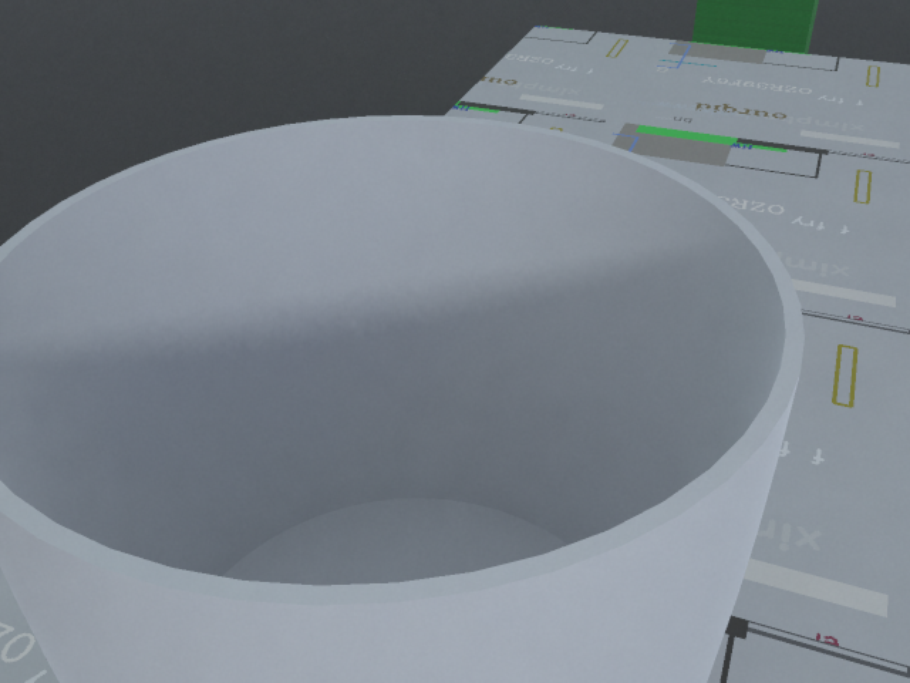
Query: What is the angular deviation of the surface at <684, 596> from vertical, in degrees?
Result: Approx. 1°
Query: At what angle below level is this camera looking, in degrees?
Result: Approx. 36°
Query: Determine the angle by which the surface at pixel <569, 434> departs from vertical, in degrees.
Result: Approx. 5°
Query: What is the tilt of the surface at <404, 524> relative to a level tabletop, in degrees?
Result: Approx. 0°
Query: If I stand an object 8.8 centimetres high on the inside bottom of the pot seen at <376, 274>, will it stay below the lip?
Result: Yes
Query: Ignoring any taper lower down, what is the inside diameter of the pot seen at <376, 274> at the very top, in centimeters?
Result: Approx. 18.0 centimetres
